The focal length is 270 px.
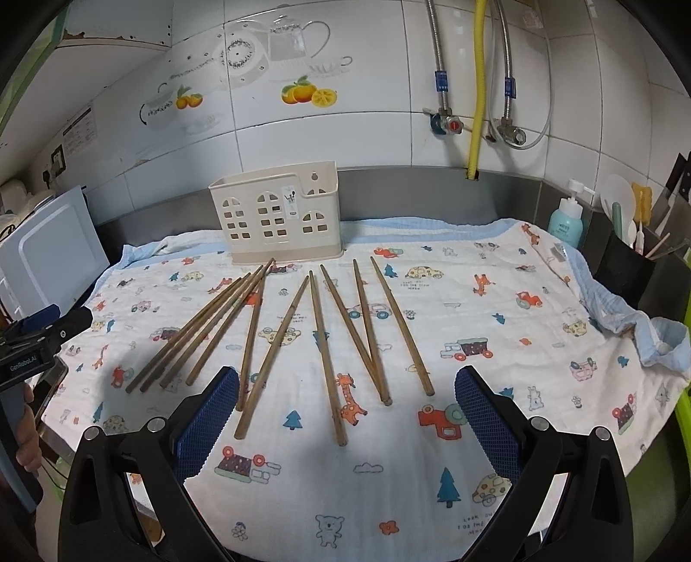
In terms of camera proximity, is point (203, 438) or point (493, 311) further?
point (493, 311)

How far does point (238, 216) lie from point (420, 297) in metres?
0.290

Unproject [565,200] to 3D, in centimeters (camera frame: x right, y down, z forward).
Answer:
(38.4, -16.3, 32.3)

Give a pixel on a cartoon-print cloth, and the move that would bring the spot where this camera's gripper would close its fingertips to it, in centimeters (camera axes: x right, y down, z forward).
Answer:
(496,311), offset (18.7, -1.4, 16.2)

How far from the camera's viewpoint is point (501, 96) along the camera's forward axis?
0.331m

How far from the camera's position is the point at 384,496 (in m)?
0.151

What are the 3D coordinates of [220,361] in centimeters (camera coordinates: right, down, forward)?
(-13.8, 7.5, 26.7)

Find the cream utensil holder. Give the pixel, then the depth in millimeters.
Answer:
[276, 215], 369 millimeters

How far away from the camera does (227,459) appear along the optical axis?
0.583 feet

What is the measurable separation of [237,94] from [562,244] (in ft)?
2.090

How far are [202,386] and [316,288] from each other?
0.190m

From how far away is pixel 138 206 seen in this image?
488mm

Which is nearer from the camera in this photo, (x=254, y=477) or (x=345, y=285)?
(x=254, y=477)

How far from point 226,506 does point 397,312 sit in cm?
26.4

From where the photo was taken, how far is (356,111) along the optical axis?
39.7 cm

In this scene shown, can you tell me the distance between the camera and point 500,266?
365mm

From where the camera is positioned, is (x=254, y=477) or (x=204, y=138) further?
(x=204, y=138)

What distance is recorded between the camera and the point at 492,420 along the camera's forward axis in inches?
2.84

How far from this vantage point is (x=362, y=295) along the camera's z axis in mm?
331
